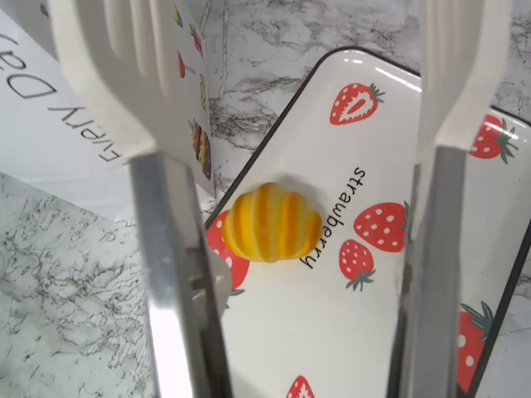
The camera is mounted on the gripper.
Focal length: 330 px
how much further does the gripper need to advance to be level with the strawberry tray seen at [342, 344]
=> Approx. 13.0 cm.
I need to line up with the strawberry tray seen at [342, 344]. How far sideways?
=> Just about 2.7 cm to the right.
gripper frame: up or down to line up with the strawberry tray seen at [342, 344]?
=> You'd move down.
